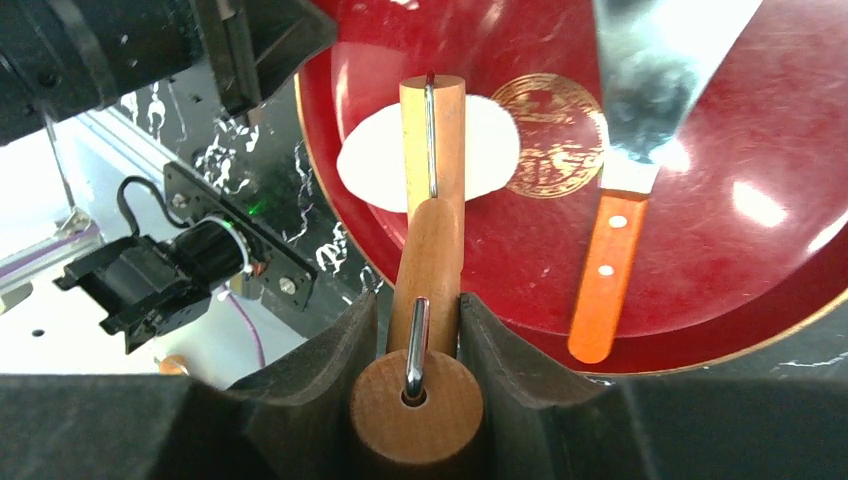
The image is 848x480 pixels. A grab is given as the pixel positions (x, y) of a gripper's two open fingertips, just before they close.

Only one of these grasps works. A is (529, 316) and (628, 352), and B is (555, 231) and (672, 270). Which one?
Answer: B

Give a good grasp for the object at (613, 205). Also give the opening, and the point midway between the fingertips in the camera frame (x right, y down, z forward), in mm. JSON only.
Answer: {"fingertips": [[570, 253], [652, 272]], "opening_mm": 46, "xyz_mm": [108, 11, 253]}

